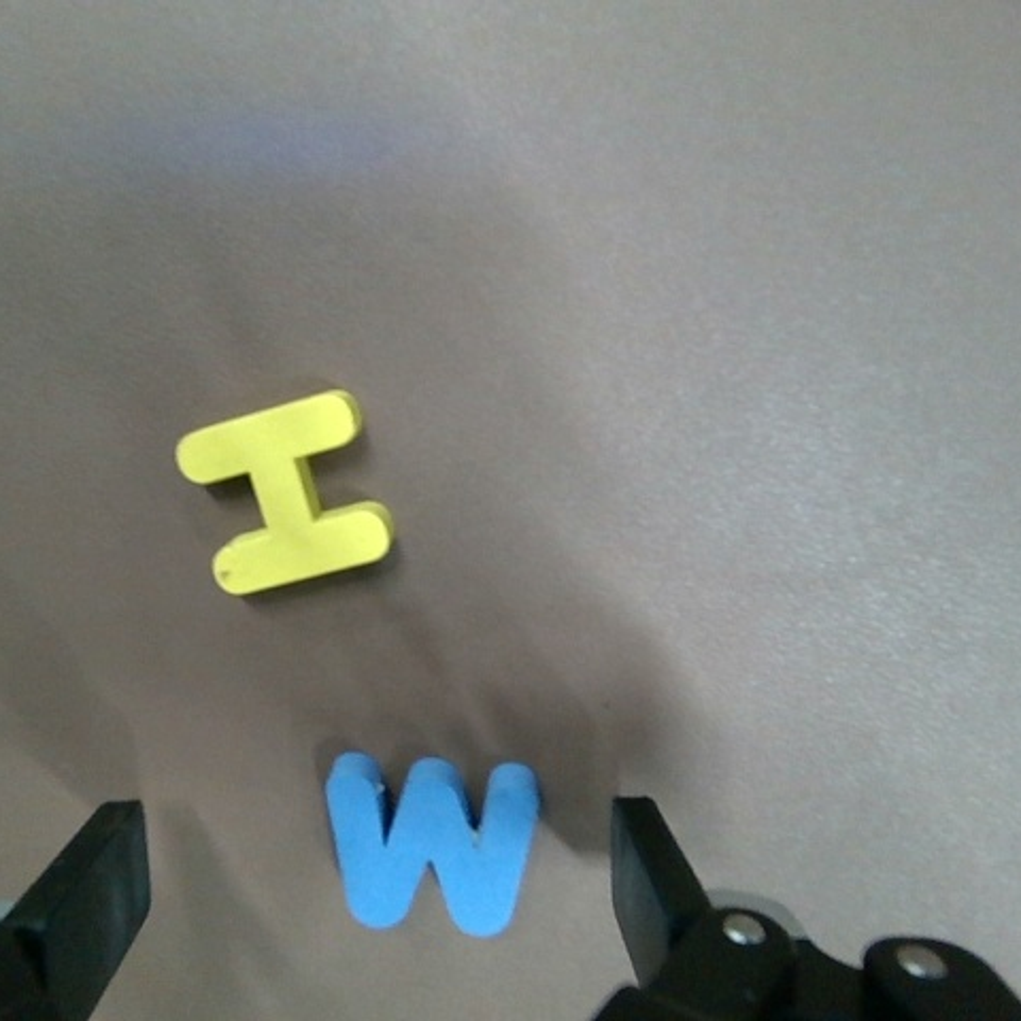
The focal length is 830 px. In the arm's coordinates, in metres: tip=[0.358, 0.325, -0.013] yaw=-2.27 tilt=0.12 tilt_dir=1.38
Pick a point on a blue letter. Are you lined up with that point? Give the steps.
Blue letter: at (383, 851)
Going straight down, the gripper lands at: (380, 813)
Error right in the image: about 0.003 m
Error up in the image: about 0.000 m
Image right, in the arm's axes = (cos(yaw), sin(yaw)) = (cos(-2.27), sin(-2.27)) = (-0.644, -0.765)
Image up, in the arm's axes = (-sin(yaw), cos(yaw)) = (0.765, -0.644)
Move = error right * image right + error up * image up = 0.003 * (-0.644, -0.765) + 0.000 * (0.765, -0.644) = (-0.002, -0.002) m
Goal = tip + move = (0.358, 0.325) + (-0.002, -0.002) = (0.356, 0.323) m
Distance to move = sqrt((-0.002)^2 + (-0.002)^2) = 0.003 m
Lined up (within 0.02 m)? 0.003 < 0.02, so yes
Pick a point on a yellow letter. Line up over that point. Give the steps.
Yellow letter: at (305, 541)
Going straight down, the gripper lands at: (380, 813)
Error right in the image: about -0.010 m
Error up in the image: about 0.058 m
Image right, in the arm's axes = (cos(yaw), sin(yaw)) = (cos(-2.27), sin(-2.27)) = (-0.644, -0.765)
Image up, in the arm's axes = (-sin(yaw), cos(yaw)) = (0.765, -0.644)
Move = error right * image right + error up * image up = -0.010 * (-0.644, -0.765) + 0.058 * (0.765, -0.644) = (0.051, -0.030) m
Goal = tip + move = (0.358, 0.325) + (0.051, -0.030) = (0.409, 0.295) m
Distance to move = sqrt(0.051^2 + (-0.030)^2) = 0.059 m
Lined up already (within 0.02 m)? 0.059 >= 0.02, so no
